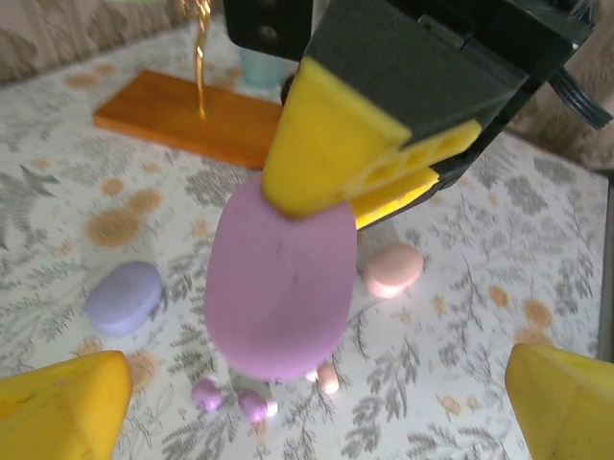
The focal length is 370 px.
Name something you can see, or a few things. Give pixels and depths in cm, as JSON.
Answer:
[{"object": "charging case", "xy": [279, 288], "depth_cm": 10.0}, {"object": "bluish-lilac case", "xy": [126, 298], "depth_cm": 27.6}, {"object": "wireless bluetooth earbuds", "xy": [254, 405], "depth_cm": 25.4}, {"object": "pink case", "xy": [392, 269], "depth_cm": 33.4}]

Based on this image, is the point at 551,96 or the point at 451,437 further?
the point at 551,96

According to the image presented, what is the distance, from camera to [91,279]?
31.0cm

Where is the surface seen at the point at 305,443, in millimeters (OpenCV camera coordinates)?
(-3, 147, 256)

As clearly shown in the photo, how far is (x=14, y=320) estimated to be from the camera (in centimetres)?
27.9

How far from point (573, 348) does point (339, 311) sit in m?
0.345

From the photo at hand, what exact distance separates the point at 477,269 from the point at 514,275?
0.136ft

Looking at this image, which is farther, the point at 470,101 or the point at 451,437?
the point at 451,437

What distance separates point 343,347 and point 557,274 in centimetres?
25.9

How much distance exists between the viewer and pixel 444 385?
298 millimetres

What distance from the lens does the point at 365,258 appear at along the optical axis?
1.212ft

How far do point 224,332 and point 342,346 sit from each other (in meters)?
0.224

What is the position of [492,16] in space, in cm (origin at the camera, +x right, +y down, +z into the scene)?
(5.1, -6.0, 10.3)

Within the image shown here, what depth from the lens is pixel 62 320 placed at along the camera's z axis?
0.284m

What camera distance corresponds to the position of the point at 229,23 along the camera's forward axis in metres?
0.164

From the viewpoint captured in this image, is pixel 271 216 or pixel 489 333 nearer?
pixel 271 216

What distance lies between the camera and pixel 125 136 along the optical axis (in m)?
0.431

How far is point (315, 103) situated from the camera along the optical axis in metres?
0.093
